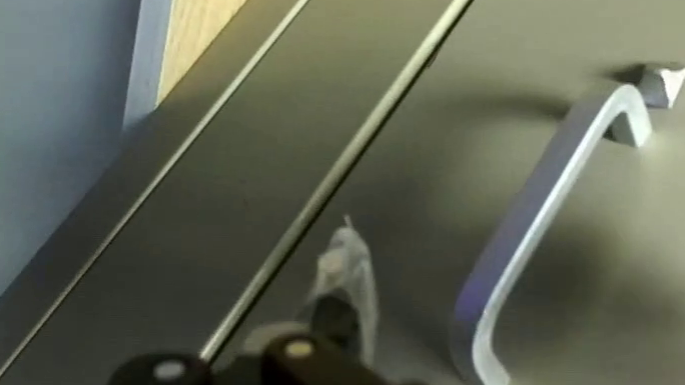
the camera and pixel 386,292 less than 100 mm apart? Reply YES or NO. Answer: NO
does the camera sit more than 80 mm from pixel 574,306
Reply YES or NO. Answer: YES
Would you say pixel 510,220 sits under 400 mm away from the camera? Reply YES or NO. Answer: YES
